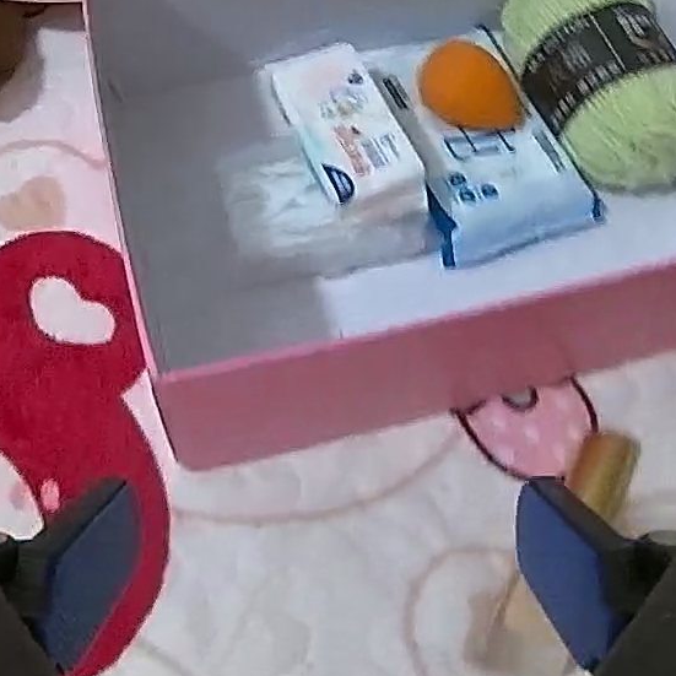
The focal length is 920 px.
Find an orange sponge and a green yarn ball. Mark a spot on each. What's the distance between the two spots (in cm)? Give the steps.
Orange sponge: pixel (470, 84), depth ~ 42.1 cm
Green yarn ball: pixel (617, 90), depth ~ 40.2 cm
Difference across the image ~ 6.7 cm
Depth difference = 42.1 - 40.2 = 1.9 cm
Distance = sqrt(difference across the image**2 + depth difference**2) = sqrt(6.7**2 + 1.9**2) = 7.0 cm
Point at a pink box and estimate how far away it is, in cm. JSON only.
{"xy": [482, 360], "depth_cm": 34.6}
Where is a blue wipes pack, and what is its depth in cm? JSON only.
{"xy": [507, 200], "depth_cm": 42.4}
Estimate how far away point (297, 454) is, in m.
0.39
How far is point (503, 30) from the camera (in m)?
0.46
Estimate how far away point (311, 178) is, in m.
0.42
